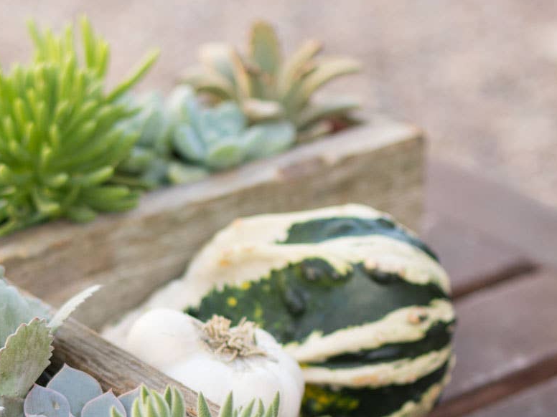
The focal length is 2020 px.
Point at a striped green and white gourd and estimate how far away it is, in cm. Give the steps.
Pixel: (333, 311)
Opposite edges: (214, 236), (444, 383)
Span in the image = √((444 - 214)² + (383 - 236)²) = 273 px
Real span ≈ 11.9 cm
Distance from the camera = focal length · real span / span in the image = 2020 · 11.9 / 273 = 88.1 cm
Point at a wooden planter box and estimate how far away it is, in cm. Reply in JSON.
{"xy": [34, 262], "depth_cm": 89.6}
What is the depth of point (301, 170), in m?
0.97
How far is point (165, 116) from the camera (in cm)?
97.2
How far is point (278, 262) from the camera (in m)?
0.89
